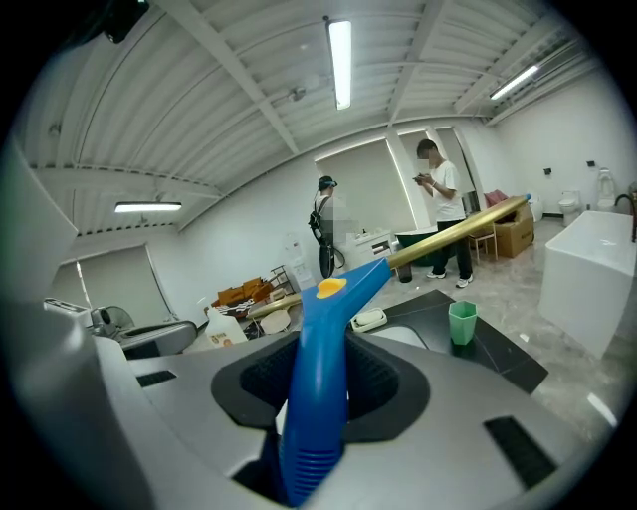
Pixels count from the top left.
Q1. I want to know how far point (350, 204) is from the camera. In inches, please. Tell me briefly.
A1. Point (350, 204) is at a depth of 117.4 in.

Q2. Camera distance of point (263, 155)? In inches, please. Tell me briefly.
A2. Relative to the camera, point (263, 155) sits at a depth of 99.6 in.

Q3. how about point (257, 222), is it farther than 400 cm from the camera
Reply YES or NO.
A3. NO.

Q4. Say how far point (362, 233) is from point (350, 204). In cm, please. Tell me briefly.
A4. A straight line from point (362, 233) to point (350, 204) would be 64.7 cm long.

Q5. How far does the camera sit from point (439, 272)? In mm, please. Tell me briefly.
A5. Looking through the camera, point (439, 272) is about 1891 mm away.

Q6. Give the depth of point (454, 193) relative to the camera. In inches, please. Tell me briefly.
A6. The z-distance from the camera to point (454, 193) is 48.4 in.

